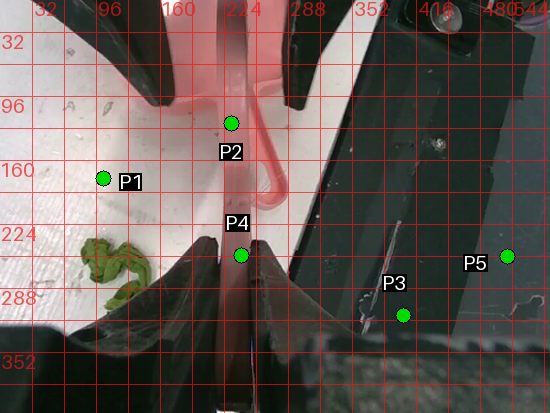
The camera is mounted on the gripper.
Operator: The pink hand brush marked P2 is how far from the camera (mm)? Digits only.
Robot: 147
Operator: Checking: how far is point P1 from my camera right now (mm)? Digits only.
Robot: 302
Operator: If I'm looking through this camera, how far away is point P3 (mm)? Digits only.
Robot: 354
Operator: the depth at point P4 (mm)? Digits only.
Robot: 128
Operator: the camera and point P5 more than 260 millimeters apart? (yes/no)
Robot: Yes
